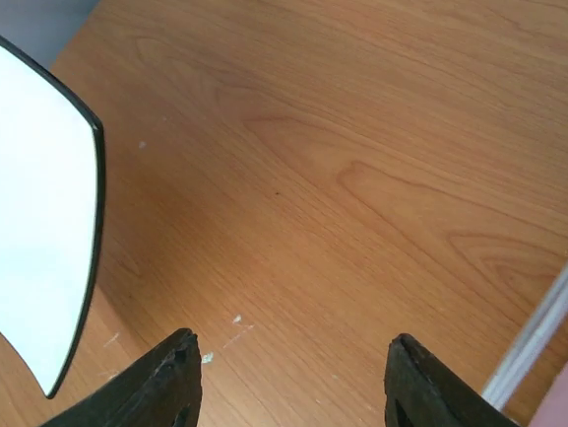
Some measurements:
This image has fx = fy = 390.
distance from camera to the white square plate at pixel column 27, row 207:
22.5 cm
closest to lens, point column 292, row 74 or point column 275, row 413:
point column 275, row 413
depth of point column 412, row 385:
7.7 cm
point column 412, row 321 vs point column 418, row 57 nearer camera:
point column 412, row 321
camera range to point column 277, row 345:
27.9 cm
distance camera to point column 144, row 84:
41.3 cm
